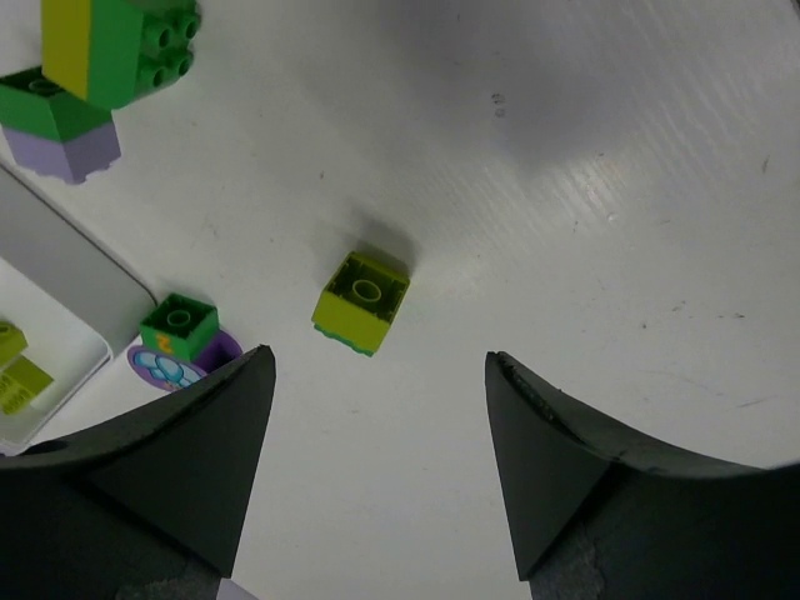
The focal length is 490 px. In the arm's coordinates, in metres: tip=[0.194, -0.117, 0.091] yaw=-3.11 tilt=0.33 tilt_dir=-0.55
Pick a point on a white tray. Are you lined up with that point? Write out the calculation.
White tray: at (63, 281)
Going straight down, the gripper lands at: (443, 217)
Error right in the picture ≈ -0.209 m
Error up in the picture ≈ -0.056 m
Picture right, in the arm's axes = (cos(yaw), sin(yaw)) = (cos(-3.11), sin(-3.11)) = (-1.000, -0.032)
Picture up, in the arm's axes = (-sin(yaw), cos(yaw)) = (0.032, -1.000)
Move = error right * picture right + error up * picture up = -0.209 * (-1.000, -0.032) + (-0.056) * (0.032, -1.000) = (0.207, 0.063) m
New position = tip + move = (0.194, -0.117) + (0.207, 0.063) = (0.401, -0.054) m
Distance to move = sqrt(0.207^2 + 0.063^2) = 0.216 m
Lined up (within 0.02 m)? 0.216 >= 0.02, so no
